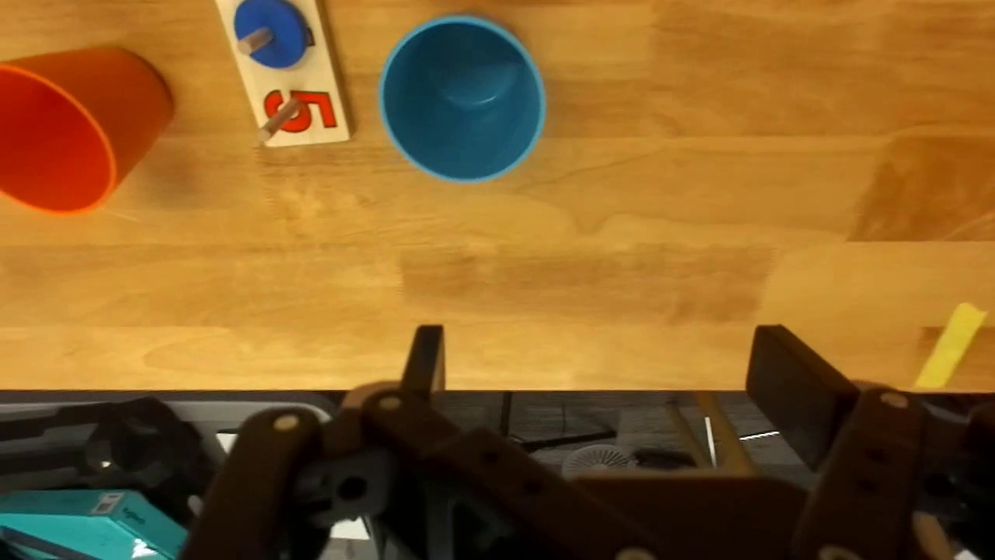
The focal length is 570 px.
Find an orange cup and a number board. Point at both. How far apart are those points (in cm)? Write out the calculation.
Orange cup: at (113, 108), depth: about 29.1 cm
Number board: at (292, 76), depth: about 33.0 cm
Gap in the image plane: about 8.3 cm
Depth gap = 33.0 - 29.1 = 3.9 cm
Straight-line distance = sqrt(gap in the image plane^2 + depth gap^2) = sqrt(8.3^2 + 3.9^2) = 9.2 cm
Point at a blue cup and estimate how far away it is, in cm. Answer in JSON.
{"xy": [462, 99], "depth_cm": 34.5}
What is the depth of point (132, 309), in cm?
44.5
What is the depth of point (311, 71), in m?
0.328
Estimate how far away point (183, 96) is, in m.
0.349
